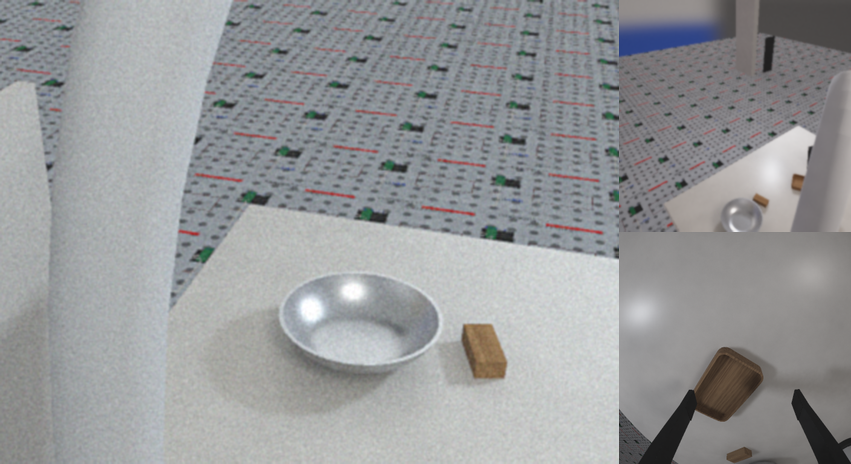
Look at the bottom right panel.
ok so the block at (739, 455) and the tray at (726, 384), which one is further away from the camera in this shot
block
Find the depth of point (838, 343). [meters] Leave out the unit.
0.171
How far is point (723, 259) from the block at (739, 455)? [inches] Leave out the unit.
12.9
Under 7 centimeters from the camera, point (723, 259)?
No
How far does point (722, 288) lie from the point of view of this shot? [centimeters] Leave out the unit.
15.2
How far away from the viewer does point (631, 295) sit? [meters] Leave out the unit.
0.154
